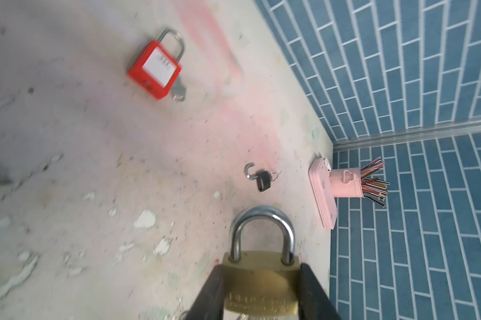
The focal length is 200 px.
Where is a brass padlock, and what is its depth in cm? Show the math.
Pixel: (260, 274)
Edge pixels: (223, 258), (299, 262)
Span in the image = √((299 − 223)² + (262 − 258)²) = 76 px
True span ≈ 3.5 cm
Depth = focal length × true span ÷ span in the image = 200 × 3.5 ÷ 76 = 9.2 cm
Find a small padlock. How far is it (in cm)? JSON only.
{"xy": [155, 69], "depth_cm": 21.8}
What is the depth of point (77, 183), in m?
0.172
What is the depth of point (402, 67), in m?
0.543
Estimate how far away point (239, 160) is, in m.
0.345
